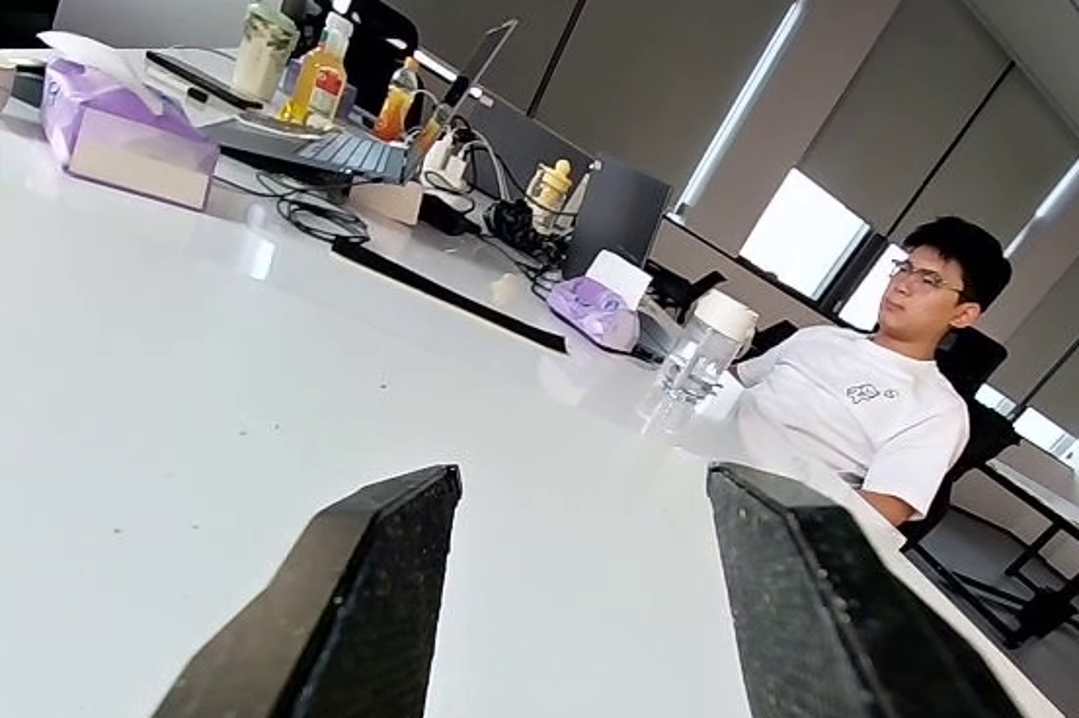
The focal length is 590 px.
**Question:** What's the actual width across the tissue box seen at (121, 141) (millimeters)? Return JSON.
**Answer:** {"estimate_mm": 80}

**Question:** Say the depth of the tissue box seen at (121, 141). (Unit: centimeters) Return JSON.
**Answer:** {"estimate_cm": 44.4}

